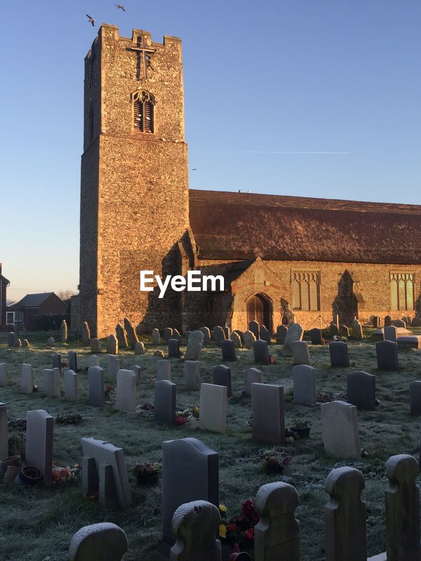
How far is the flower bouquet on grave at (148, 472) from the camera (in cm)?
613.3
